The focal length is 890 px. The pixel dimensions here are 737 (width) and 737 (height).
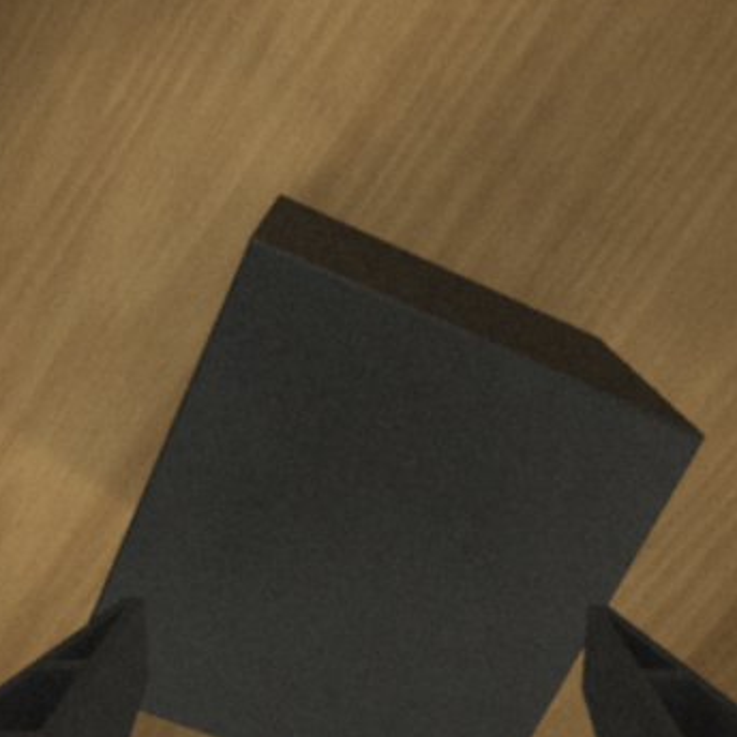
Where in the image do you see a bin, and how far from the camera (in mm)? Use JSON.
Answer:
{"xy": [446, 80], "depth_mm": 192}

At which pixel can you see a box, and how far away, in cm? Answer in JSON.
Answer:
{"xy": [388, 517], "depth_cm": 14.9}

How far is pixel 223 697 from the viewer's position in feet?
0.518

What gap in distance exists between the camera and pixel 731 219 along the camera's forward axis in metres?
0.203

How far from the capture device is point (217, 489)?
14.7 cm

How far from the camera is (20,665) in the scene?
0.231m

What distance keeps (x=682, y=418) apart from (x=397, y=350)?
52mm

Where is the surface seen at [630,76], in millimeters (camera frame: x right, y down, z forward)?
(58, -64, 193)

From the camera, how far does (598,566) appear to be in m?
0.153

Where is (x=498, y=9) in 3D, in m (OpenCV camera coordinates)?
(0.028, -0.077, 0.188)

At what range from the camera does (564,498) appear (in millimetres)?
149

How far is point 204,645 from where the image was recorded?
155 millimetres

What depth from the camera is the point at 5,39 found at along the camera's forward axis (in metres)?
0.187
